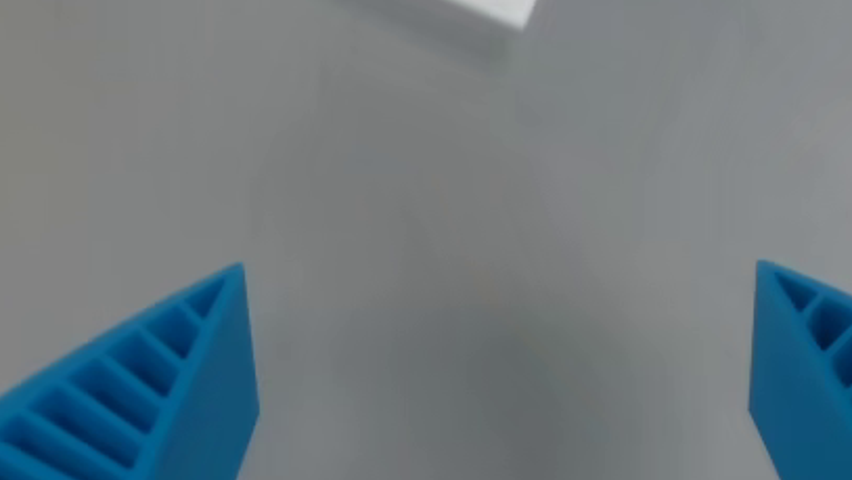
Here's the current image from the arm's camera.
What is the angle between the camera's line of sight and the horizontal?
70°.
